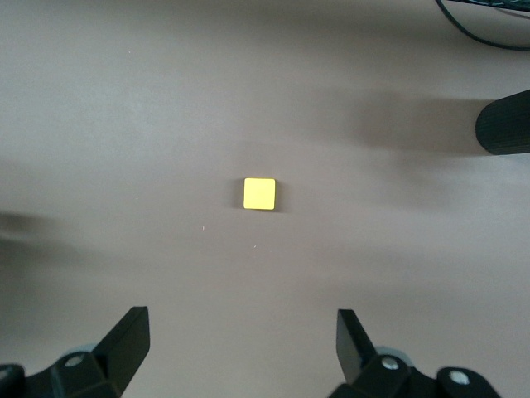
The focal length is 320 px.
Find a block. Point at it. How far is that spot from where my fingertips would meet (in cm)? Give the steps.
Where the fingertips would meet: pixel (246, 317), depth: about 16.4 cm
Block: pixel (259, 193), depth: about 52.3 cm
Forward = object depth - fingertip depth = 52.3 - 16.4 = 35.9 cm
Right of the fingertips: about -0.1 cm
Down from the fingertips: about -7.1 cm
Straight-line distance = sqrt(forward^2 + right^2 + down^2) = sqrt(35.9^2 + (-0.1)^2 + (-7.1)^2) = 36.6 cm
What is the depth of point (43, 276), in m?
0.593
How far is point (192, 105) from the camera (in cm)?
55.8
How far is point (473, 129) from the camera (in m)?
0.556
